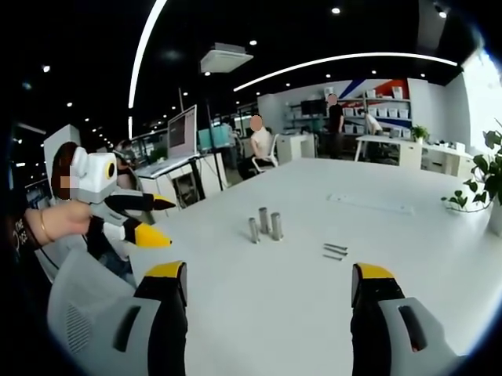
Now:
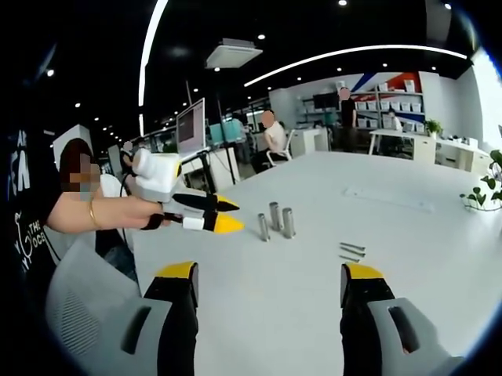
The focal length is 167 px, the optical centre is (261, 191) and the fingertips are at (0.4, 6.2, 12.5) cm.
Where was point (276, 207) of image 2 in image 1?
[265, 212]
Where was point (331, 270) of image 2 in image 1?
[318, 271]
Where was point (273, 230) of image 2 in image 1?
[262, 233]
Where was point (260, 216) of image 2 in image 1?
[250, 220]
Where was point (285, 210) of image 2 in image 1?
[274, 214]
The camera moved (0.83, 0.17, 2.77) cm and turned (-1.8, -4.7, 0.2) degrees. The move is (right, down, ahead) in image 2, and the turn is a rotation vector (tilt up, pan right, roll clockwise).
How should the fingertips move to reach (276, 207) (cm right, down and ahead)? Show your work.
Same point in image 1: (265, 212)
Lens distortion: small
Corrected for the turn = (265, 212) rotated by (1.8, 4.7, -0.2) degrees = (279, 207)
Shift in x = 279 − 276 = 3 px, too small to triangulate
Estimated depth ≈ 35.2 cm
Right of the camera = (x − centre x) × depth / focal length = (276 − 261) × 35.2 / 167 = 3.2 cm
Down from the camera = (y − centre y) × depth / focal length = (207 − 191) × 35.2 / 167 = 3.4 cm
From the fingertips = (right, down, depth) − fingertips = (3.2, 3.4, 35.2) − (0.4, 6.2, 12.5) = (2.8, -2.8, 22.7) cm
Would closing now pinch that exact spot? no
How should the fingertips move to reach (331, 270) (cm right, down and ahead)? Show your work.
Same point in image 1: (318, 271)
Lens distortion: too large to triangulate
Estimated depth ≈ 23.4 cm
Right of the camera ≈ 11.5 cm
Down from the camera ≈ 13.0 cm
From the fingertips = (right, down, depth) − fingertips = (11.5, 13.0, 23.4) − (0.4, 6.2, 12.5) = (11.1, 6.8, 10.9) cm
Would closing now pinch that exact spot? no
